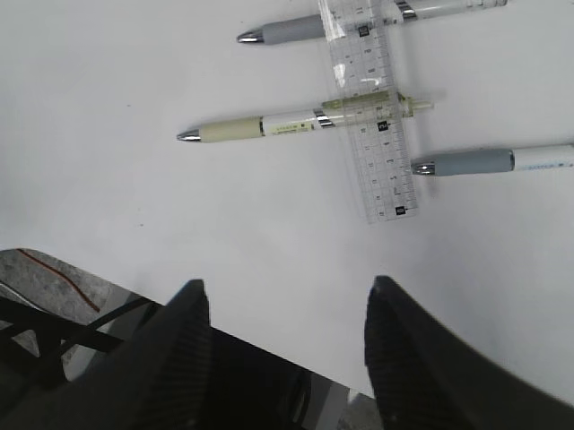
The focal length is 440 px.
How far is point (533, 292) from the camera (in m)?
0.265
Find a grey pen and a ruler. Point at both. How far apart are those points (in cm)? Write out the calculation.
Grey pen: at (559, 156), depth ~ 23.2 cm
Ruler: at (353, 24), depth ~ 23.2 cm
Difference across the image ~ 12.7 cm
Depth difference = 23.2 - 23.2 = 0.0 cm
Straight-line distance = sqrt(difference across the image**2 + depth difference**2) = sqrt(12.7**2 + 0.0**2) = 12.7 cm
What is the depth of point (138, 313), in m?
0.626
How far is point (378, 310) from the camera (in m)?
0.105
